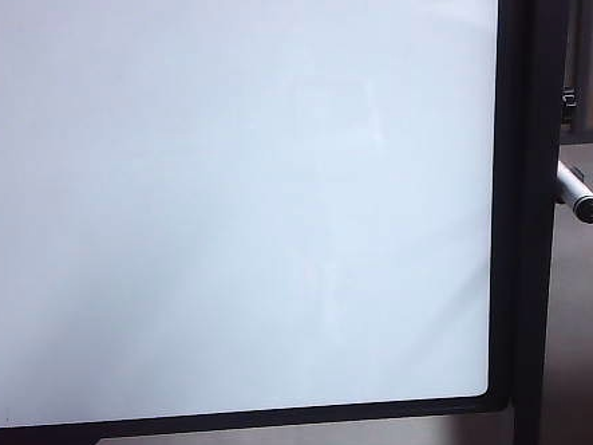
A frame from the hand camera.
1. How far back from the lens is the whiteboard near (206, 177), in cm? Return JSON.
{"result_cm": 40.9}
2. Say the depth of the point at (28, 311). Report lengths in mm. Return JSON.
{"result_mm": 463}
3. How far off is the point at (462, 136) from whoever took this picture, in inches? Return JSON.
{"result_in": 15.1}
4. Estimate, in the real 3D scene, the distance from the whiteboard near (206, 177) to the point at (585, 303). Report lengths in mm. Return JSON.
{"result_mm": 1740}
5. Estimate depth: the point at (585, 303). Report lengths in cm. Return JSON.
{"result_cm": 183.0}
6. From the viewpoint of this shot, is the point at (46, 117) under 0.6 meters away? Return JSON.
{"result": true}
